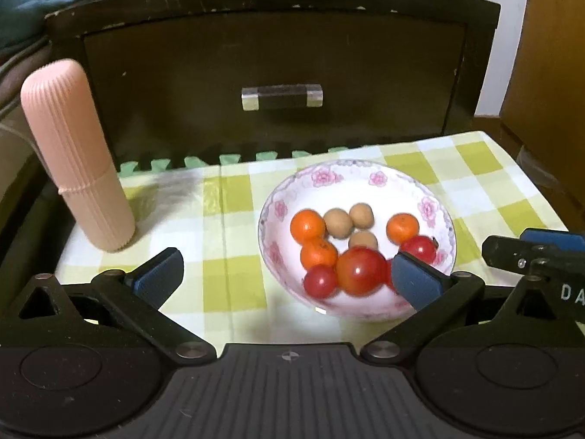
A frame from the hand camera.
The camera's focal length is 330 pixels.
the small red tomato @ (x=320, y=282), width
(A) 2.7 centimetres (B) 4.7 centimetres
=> A
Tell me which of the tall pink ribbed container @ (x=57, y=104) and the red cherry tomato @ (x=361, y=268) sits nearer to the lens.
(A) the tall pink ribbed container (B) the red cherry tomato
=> A
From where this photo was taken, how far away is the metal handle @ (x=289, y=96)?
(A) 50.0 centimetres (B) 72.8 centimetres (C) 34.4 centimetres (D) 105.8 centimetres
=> C
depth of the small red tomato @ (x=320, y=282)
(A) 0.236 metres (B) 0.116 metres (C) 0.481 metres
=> A
